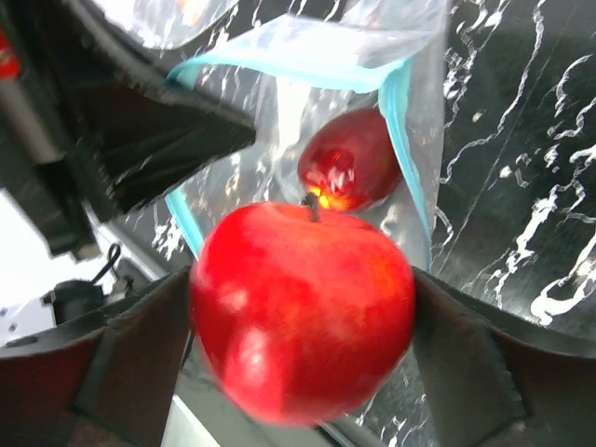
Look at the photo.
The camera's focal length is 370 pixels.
Query: How much is the width of the bright red apple @ (303, 302), in centimeters? Round it.
Result: 7 centimeters
Query: What is the depth value of the bright red apple @ (303, 302), in centimeters? Round it.
Result: 10 centimeters
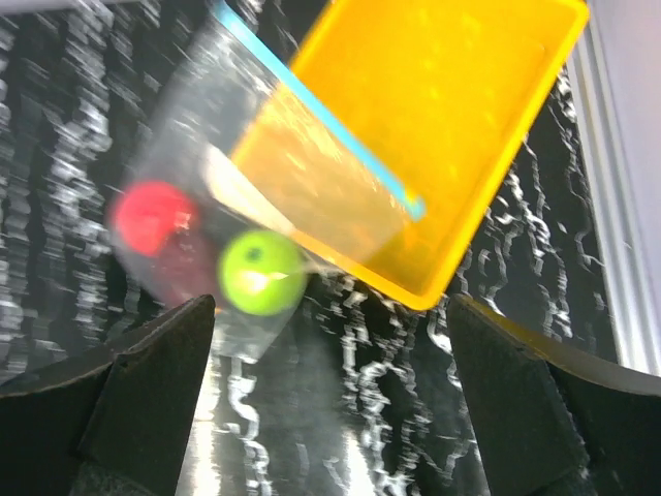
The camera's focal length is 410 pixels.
Query: How much is the width of the red fruit @ (152, 211), in centimeters? Round it.
Result: 8 centimeters
Query: What is the depth value of the lime green round fruit @ (262, 279), in centimeters? Round it.
Result: 36 centimeters
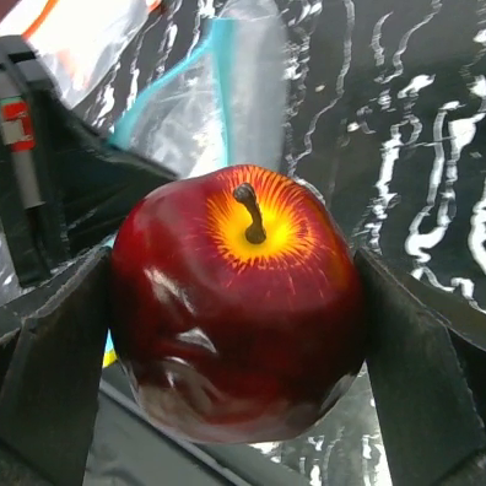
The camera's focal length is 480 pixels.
Query: How much is the width of the maroon apple, in centimeters? Round it.
Result: 7 centimeters
Query: What is the depth value of the maroon apple, in centimeters? Round it.
Result: 11 centimeters
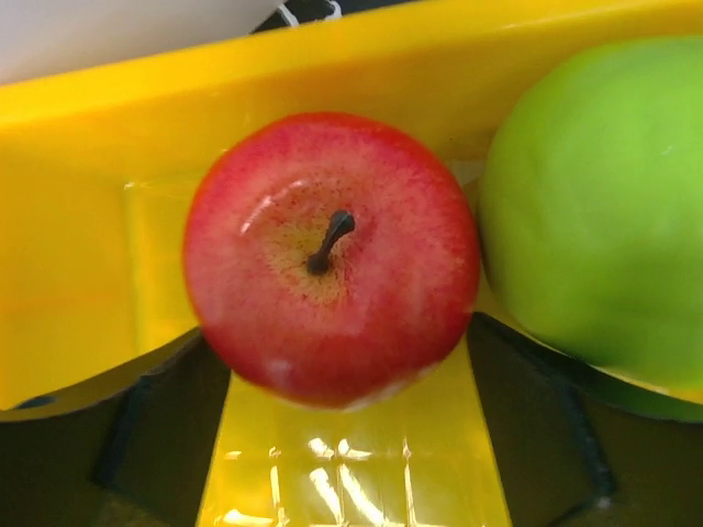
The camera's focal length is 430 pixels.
Query: How much is the width of the bright red fruit @ (333, 332), in centimeters? Round it.
Result: 7 centimeters
Query: What is the depth value of the lime green fruit @ (591, 194), in centimeters? Round it.
Result: 9 centimeters
